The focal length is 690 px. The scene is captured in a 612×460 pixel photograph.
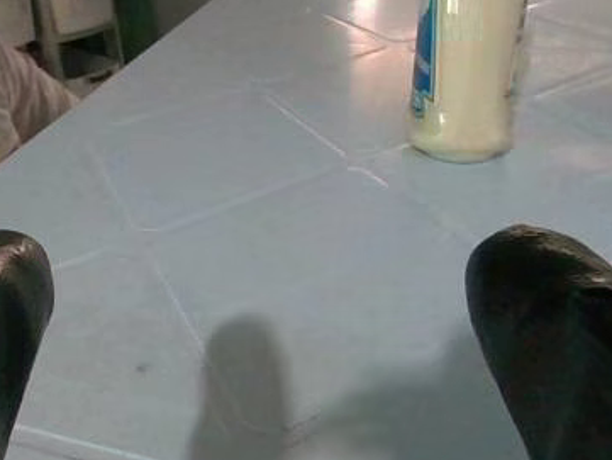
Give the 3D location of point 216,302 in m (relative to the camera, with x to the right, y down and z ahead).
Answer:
(-0.030, 0.024, 0.230)

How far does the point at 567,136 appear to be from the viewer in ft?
1.106

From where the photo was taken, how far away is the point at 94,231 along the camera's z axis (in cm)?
26.9

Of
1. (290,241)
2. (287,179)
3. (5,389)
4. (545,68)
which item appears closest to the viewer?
(5,389)

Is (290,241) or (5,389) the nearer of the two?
(5,389)

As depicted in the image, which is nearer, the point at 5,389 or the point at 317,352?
the point at 5,389

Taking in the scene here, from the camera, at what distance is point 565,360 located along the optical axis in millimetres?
81

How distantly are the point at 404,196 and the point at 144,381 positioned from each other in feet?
0.458

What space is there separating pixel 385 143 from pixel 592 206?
95mm

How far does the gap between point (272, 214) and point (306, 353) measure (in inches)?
3.29

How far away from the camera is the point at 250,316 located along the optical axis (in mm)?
224

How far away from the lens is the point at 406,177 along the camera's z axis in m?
0.305

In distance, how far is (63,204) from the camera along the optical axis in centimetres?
28.9

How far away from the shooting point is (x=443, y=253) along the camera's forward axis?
0.255 metres

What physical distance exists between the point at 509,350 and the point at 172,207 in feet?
0.686

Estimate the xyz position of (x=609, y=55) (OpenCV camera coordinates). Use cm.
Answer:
(18.0, -10.5, 43.9)

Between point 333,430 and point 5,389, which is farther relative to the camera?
point 333,430

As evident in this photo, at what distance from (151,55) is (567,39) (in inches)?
10.79

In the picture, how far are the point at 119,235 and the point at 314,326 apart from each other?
93 millimetres

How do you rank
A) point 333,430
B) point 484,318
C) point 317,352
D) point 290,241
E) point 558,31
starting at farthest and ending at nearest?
point 558,31 → point 290,241 → point 317,352 → point 333,430 → point 484,318

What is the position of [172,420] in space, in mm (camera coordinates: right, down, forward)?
(-37, 52, 186)

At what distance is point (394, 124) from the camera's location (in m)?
0.353

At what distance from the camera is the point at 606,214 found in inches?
10.93
